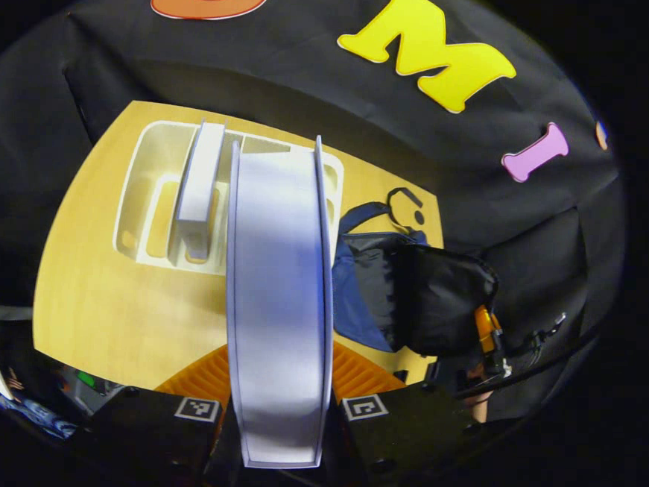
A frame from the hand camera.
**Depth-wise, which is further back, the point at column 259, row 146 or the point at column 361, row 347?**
the point at column 361, row 347

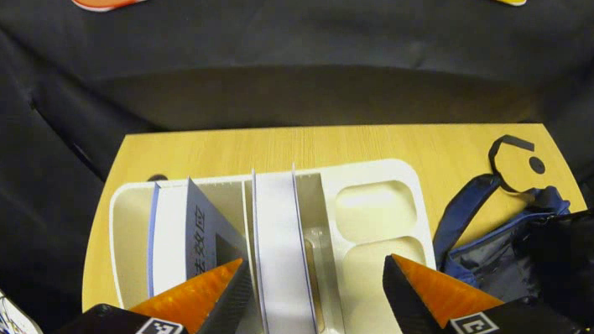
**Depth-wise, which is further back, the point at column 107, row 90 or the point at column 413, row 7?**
the point at column 107, row 90

